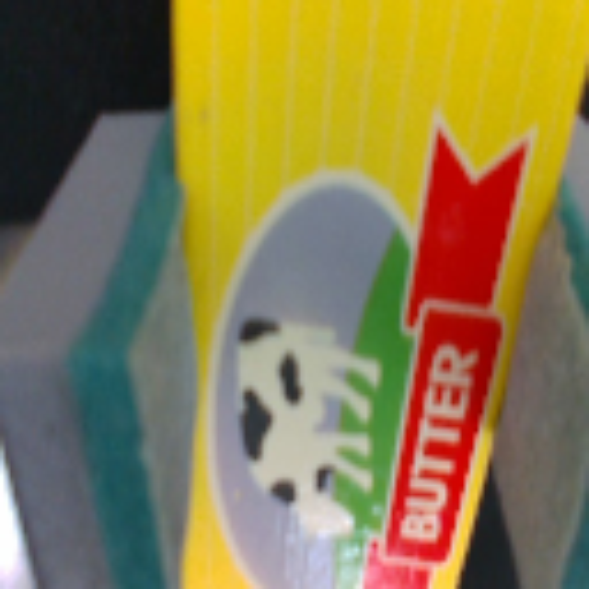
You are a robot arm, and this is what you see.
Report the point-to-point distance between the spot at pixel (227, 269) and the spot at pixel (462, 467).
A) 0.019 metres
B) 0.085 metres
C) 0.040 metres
C)
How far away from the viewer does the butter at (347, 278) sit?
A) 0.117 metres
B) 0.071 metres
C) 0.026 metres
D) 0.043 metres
B)
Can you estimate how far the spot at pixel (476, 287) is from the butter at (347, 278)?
0.016 metres
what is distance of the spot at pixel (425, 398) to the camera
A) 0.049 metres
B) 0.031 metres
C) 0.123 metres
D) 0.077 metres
D)
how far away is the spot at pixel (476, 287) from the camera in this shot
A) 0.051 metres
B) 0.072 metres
B)
